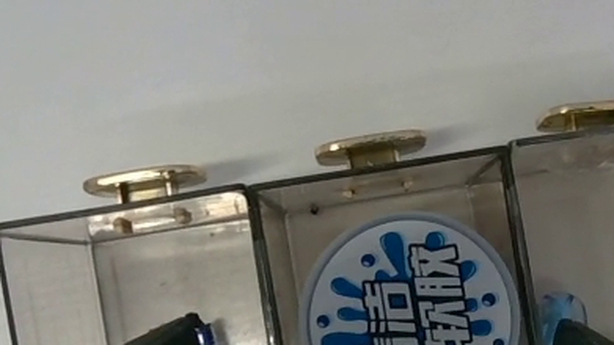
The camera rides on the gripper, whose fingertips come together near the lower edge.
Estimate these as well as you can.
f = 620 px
Question for the scene: gripper goes 1 cm ahead in its facing direction — is the round blue-white tape roll near column 409, row 311 still beyond it? Yes or no?
Answer:
Yes
